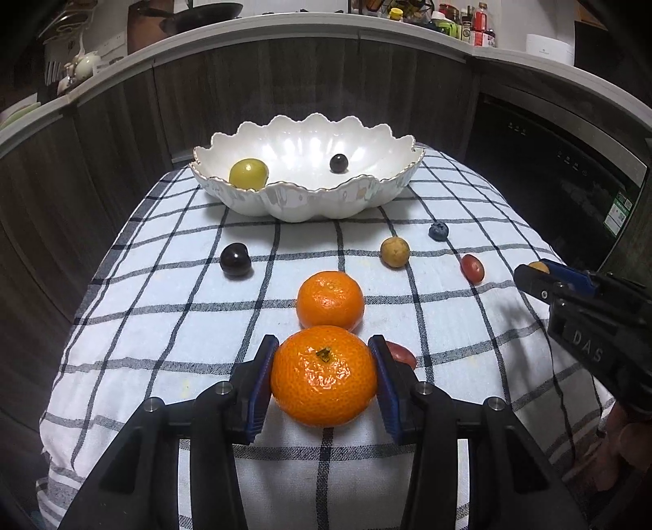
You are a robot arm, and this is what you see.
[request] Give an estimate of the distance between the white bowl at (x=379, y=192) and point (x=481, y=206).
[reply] 189 millimetres or so.
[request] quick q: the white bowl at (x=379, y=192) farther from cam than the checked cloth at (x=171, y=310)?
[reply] yes
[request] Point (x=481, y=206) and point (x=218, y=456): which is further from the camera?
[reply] Point (x=481, y=206) is the more distant one.
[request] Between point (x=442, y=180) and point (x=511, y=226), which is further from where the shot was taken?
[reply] Point (x=442, y=180), I'd say.
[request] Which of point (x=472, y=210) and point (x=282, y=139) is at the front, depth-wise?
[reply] That's point (x=472, y=210).
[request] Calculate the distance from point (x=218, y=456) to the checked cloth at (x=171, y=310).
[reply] Around 164 millimetres, point to point.
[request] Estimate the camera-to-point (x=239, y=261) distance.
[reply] Roughly 195 millimetres from the viewpoint.
